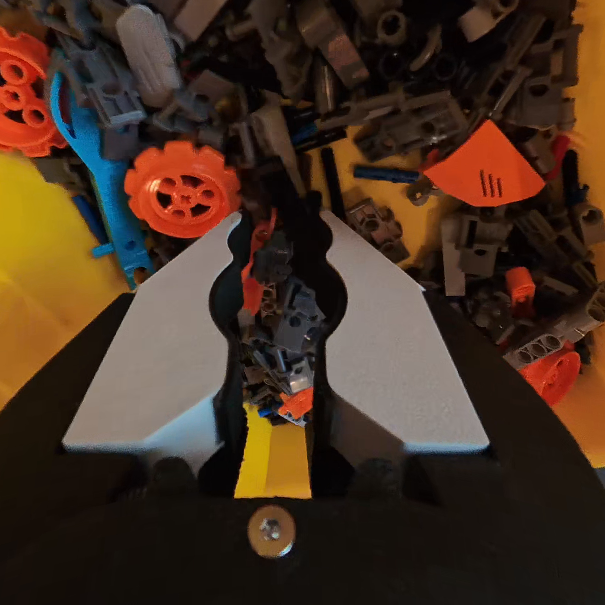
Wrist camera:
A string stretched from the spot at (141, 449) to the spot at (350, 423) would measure 34mm.
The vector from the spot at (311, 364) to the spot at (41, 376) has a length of 128mm.
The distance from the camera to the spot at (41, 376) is 75mm.
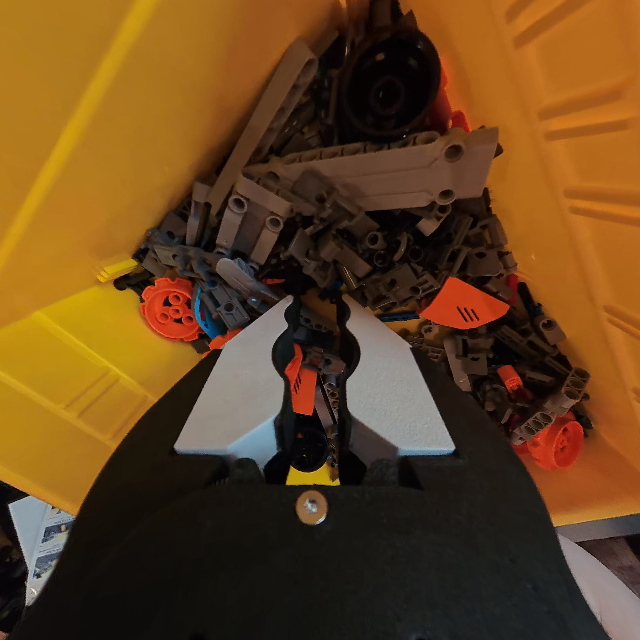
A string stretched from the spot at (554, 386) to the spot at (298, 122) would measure 176mm.
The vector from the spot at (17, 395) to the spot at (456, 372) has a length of 209mm.
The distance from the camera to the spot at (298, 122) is 107mm.
